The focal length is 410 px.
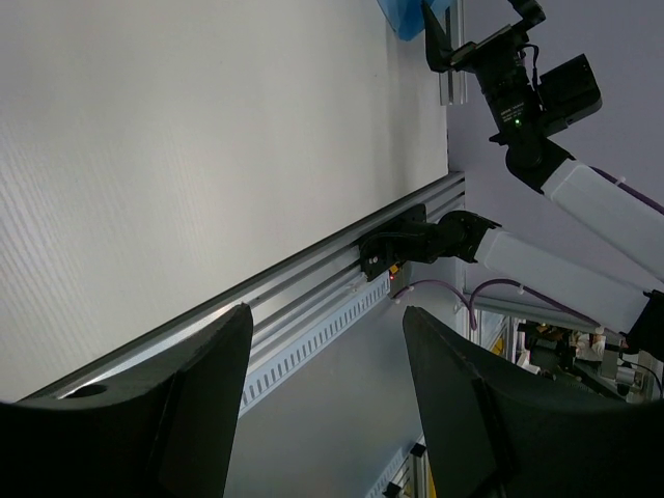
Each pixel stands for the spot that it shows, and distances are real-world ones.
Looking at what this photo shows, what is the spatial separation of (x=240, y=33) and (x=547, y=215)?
0.68 metres

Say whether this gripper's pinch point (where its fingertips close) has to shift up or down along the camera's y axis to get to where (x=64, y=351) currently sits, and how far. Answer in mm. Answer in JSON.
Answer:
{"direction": "down", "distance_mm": 51}

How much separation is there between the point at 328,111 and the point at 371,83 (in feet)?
0.35

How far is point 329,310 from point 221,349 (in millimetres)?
425

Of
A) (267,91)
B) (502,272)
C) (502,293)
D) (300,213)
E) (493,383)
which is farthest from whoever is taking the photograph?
(502,293)

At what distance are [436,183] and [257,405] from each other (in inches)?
20.43

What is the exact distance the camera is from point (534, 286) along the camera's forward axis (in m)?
0.51

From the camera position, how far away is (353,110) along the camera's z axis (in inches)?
20.62

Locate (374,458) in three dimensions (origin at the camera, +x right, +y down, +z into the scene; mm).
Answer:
(69, 351, 687)

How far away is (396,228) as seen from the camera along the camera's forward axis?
24.31 inches

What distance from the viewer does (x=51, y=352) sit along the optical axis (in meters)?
0.28

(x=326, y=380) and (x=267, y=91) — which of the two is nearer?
(x=267, y=91)

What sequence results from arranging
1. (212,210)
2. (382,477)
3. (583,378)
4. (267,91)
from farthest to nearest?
1. (583,378)
2. (382,477)
3. (267,91)
4. (212,210)

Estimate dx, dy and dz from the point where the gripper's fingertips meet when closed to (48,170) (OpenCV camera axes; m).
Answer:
(-0.187, -0.074, 0.115)

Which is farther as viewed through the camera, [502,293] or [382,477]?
[502,293]

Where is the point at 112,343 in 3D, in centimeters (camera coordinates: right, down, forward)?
(-17.2, 7.1, 31.1)

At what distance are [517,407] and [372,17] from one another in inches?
22.80

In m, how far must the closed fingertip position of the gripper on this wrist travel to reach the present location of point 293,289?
0.32

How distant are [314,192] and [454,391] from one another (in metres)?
0.41

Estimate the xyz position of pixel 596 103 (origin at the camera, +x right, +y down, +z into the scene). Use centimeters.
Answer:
(31.7, -18.1, 48.3)

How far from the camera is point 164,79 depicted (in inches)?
12.58

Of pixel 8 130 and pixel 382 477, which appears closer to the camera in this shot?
pixel 8 130

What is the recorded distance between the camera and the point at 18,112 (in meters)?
0.25

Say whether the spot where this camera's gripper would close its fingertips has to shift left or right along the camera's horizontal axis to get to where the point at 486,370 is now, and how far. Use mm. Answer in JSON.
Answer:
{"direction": "right", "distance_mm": 33}

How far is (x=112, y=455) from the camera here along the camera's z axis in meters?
0.06

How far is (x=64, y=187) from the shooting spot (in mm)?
273

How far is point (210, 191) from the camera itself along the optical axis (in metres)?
0.37
